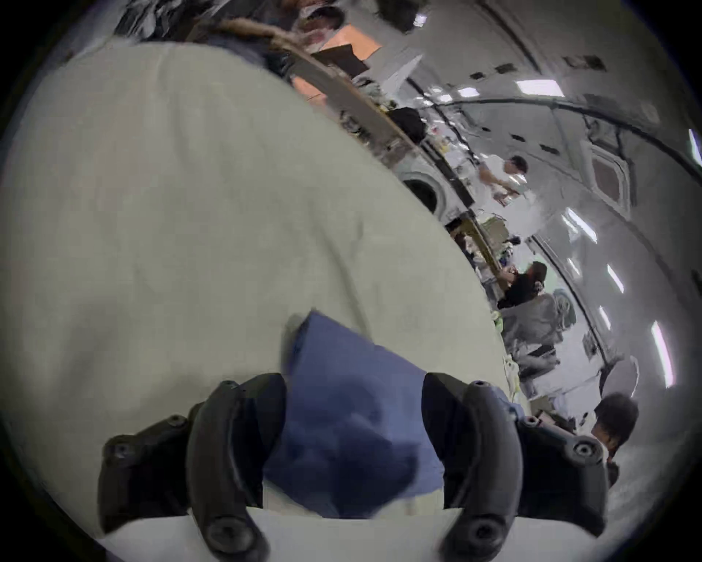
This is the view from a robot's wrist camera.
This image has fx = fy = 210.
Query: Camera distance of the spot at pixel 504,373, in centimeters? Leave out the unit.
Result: 61.2
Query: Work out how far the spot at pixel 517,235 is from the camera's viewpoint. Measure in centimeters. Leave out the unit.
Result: 507.2
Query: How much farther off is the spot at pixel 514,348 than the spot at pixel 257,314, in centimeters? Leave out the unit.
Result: 111.0
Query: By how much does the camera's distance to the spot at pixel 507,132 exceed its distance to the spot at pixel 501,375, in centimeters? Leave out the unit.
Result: 466.5
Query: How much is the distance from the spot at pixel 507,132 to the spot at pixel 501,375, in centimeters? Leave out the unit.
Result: 956.2
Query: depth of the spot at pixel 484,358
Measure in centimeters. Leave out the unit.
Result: 44.1
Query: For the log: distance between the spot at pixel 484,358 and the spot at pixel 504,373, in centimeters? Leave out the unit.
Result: 34.4
